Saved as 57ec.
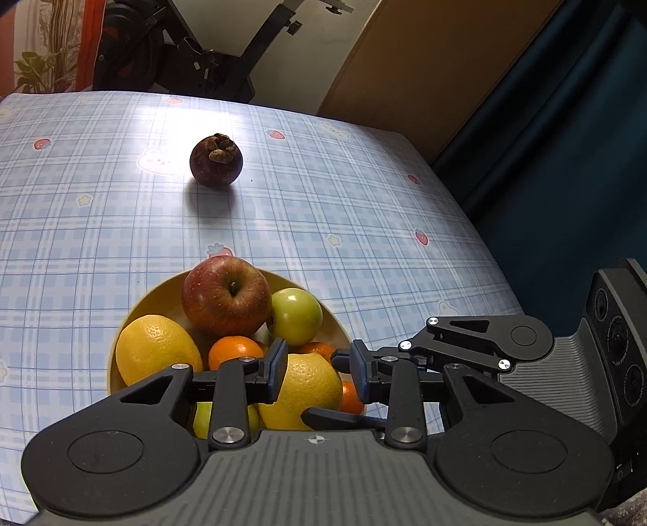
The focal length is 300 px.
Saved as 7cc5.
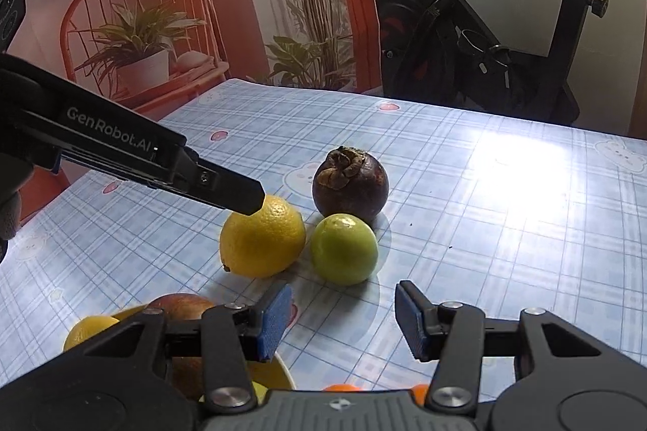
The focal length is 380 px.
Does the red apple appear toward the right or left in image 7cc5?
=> Left.
